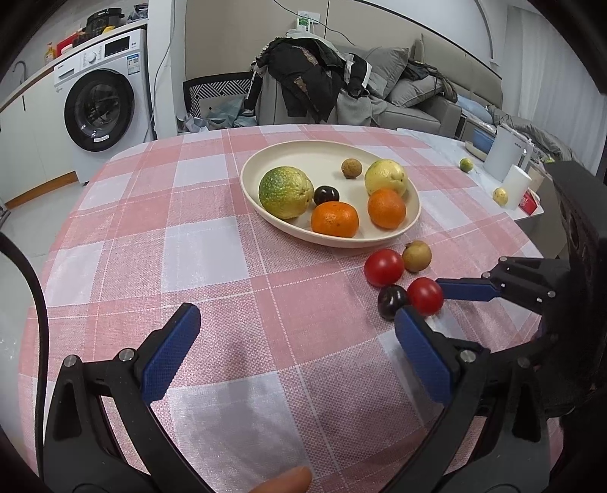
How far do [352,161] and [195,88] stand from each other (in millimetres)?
1569

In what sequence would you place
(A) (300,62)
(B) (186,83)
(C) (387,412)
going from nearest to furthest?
(C) (387,412) → (A) (300,62) → (B) (186,83)

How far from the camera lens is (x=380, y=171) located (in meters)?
0.222

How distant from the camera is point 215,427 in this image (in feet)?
0.308

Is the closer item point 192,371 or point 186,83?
point 192,371

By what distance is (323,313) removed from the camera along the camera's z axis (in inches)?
6.14

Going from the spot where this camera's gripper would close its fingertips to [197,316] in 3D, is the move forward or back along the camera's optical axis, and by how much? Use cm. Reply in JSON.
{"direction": "back", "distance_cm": 2.5}

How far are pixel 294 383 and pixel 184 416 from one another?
0.072 metres

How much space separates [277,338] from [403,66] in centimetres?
165.1

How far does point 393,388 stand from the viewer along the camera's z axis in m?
0.117

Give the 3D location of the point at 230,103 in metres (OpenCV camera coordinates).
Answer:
(-0.476, -0.963, 1.429)

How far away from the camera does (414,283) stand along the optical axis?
0.504 ft

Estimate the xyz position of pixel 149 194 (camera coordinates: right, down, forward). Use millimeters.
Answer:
(-176, -52, 236)

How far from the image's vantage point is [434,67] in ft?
3.631

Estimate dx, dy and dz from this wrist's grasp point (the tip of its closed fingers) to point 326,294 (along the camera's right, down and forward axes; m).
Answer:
(0.022, 0.007, 0.037)

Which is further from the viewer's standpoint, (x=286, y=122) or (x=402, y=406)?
(x=286, y=122)

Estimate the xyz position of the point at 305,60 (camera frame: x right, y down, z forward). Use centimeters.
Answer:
(3.7, -76.1, 79.5)

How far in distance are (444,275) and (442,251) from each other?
3.4 cm

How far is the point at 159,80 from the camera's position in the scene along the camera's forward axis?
81.8cm

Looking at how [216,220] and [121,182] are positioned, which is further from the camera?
[121,182]

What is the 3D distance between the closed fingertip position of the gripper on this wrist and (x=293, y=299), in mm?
33

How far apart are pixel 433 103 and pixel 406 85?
26.1 cm

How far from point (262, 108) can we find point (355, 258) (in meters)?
1.265

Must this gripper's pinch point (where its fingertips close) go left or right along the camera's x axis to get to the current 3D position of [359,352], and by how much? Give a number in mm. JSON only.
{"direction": "right", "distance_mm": 41}

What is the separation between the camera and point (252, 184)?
23.6cm

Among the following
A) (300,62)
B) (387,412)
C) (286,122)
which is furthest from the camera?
(286,122)

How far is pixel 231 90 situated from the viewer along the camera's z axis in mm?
1382
